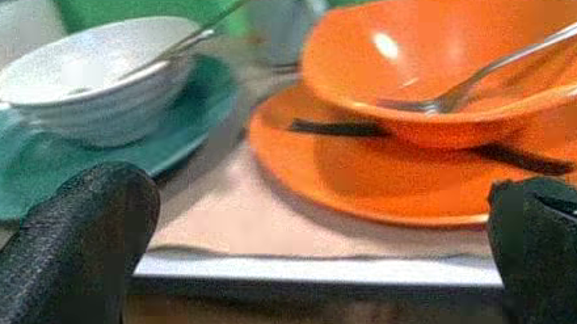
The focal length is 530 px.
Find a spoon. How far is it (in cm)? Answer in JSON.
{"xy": [192, 38], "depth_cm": 37.5}
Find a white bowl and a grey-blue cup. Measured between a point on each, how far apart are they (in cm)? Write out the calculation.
White bowl: at (95, 76), depth ~ 43.8 cm
Grey-blue cup: at (285, 5), depth ~ 43.1 cm
Difference across the image ~ 16.6 cm
Depth difference = 43.8 - 43.1 = 0.7 cm
Total distance = sqrt(difference across the image**2 + depth difference**2) = sqrt(16.6**2 + 0.7**2) = 16.6 cm
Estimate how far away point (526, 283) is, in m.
0.09
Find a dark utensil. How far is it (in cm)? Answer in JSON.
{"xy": [513, 154], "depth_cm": 29.4}
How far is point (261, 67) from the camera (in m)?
0.47
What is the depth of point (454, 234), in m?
0.26
